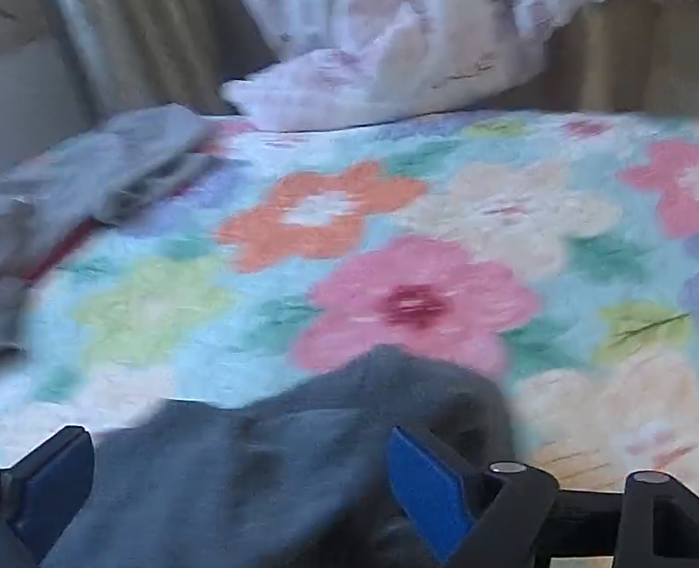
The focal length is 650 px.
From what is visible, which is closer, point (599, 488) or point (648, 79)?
point (599, 488)

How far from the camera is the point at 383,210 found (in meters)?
0.556

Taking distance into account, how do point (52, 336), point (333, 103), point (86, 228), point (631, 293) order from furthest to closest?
point (333, 103) > point (86, 228) > point (52, 336) > point (631, 293)

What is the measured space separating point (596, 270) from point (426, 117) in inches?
13.50

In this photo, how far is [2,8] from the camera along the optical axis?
1160 mm

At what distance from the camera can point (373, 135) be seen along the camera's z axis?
705mm

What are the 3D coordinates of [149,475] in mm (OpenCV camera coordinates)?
(-86, 84, 268)

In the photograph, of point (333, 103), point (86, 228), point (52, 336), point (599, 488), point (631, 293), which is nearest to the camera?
point (599, 488)

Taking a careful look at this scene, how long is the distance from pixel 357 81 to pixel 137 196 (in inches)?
10.78

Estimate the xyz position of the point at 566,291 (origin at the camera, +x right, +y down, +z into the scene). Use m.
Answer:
(0.145, 0.004, 0.421)

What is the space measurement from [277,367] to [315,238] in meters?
0.157

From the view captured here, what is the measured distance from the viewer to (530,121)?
64.7 cm

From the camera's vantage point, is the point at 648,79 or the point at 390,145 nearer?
the point at 390,145

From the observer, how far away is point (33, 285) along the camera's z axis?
57.5 centimetres

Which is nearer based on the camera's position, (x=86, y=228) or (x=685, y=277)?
(x=685, y=277)

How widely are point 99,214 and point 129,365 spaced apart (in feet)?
0.801

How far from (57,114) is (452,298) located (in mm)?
1199

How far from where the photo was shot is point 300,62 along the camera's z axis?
0.761 meters

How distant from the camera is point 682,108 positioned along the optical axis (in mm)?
763

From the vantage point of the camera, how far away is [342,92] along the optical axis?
0.720 meters

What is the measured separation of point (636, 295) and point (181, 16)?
3.816 feet

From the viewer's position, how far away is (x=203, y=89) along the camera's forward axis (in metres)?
1.336

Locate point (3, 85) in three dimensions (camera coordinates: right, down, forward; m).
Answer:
(-0.711, -0.423, 1.191)
